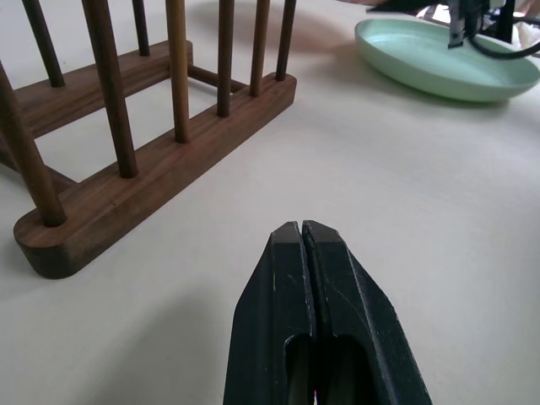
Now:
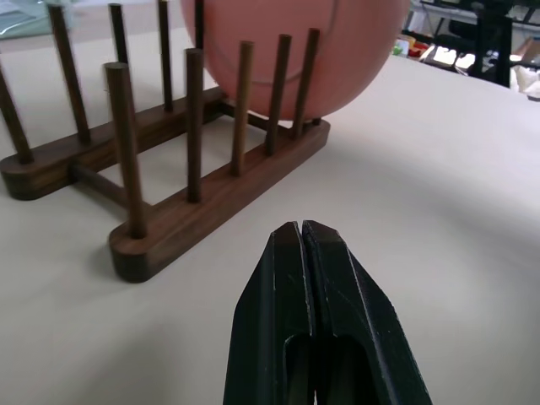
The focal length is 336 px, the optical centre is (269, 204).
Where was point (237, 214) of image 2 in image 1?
[187, 188]
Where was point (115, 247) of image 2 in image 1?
[21, 240]
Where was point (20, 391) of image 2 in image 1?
out of view
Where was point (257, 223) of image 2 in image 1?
[210, 197]
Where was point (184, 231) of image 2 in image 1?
[115, 213]
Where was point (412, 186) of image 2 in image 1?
[388, 147]
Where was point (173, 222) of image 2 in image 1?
[100, 203]
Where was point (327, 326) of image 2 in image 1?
on the gripper
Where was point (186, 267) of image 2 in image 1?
[121, 254]
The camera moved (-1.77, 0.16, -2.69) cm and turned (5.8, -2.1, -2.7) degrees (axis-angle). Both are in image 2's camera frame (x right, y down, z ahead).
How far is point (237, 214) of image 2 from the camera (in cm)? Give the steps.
Match in image 1: (187, 188)
Lens distortion: small
With the camera's turn undone = (187, 188) rotated by (-5.8, 2.1, 2.7) degrees = (200, 218)
Shift in x = 200 - 237 = -37 px
Pixels from centre = 200 - 269 = -69 px
Depth = (focal length * move right - pixels from centre * move ahead) / shift = (336 * (-1.77) - (-69) * (-2.69)) / (-37) = (-594.72 - 185.61) / (-37) = -780.33 / (-37) = 21.1 cm
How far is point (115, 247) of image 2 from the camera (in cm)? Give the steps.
Match in image 1: (21, 240)
Lens distortion: small
With the camera's turn undone = (21, 240) rotated by (-5.8, 2.1, 2.7) degrees = (34, 262)
Shift in x = 34 - 115 = -81 px
Pixels from centre = 34 - 269 = -235 px
Depth = (focal length * move right - pixels from centre * move ahead) / shift = (336 * (-1.77) - (-235) * (-2.69)) / (-81) = (-594.72 - 632.15) / (-81) = -1226.87 / (-81) = 15.1 cm
